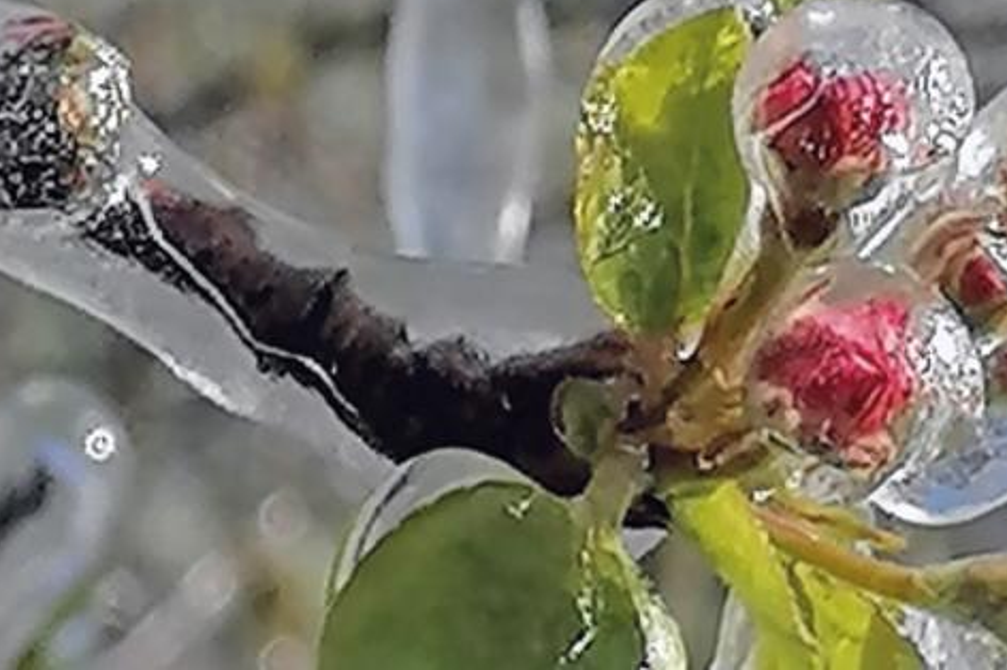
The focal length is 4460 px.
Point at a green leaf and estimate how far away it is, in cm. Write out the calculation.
Pixel: (662, 171)
Edge pixels: (641, 329), (683, 18)
Size in pixels = √((683 - 641)² + (329 - 18)²) = 314 px
Real size ≈ 1.5 cm
Distance from the camera = focal length × real size / size in pixels = 4460 × 1.5 / 314 = 21.3 cm
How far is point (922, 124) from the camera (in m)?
0.21
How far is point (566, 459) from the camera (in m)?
0.20
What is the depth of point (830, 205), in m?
0.20
